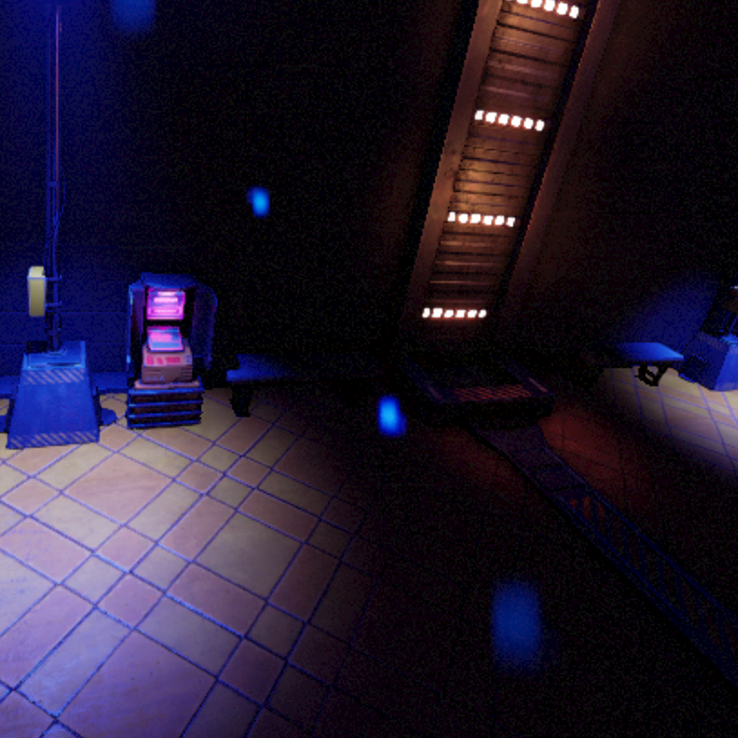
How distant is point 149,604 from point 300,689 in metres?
1.58

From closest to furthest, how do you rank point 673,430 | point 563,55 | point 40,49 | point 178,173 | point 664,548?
point 40,49
point 178,173
point 664,548
point 563,55
point 673,430

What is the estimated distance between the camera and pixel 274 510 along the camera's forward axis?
23.1 ft

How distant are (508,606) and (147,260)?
6.22 m

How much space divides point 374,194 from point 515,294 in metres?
3.44

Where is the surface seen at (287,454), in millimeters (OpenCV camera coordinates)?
(-1136, 1094, 8001)

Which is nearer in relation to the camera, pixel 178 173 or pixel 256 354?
pixel 178 173

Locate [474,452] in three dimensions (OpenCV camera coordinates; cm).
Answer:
(152, 116, 906)

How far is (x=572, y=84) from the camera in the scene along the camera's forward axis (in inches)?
354

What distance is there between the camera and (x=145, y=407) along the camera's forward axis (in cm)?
750

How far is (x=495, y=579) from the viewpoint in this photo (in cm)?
698

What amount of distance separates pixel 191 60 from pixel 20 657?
6.60m

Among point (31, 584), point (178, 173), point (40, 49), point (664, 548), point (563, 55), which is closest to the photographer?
point (31, 584)

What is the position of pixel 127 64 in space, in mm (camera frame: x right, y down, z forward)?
(-2978, -3773, 6489)

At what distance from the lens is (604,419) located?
1088cm

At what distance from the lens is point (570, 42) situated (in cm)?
882

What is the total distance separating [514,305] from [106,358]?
23.3 feet

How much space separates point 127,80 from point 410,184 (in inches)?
176

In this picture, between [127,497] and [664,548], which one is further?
[664,548]

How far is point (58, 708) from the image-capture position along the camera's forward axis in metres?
4.69

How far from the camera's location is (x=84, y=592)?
219 inches

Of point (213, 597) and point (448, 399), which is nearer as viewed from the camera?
point (213, 597)

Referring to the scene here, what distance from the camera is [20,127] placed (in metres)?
6.35
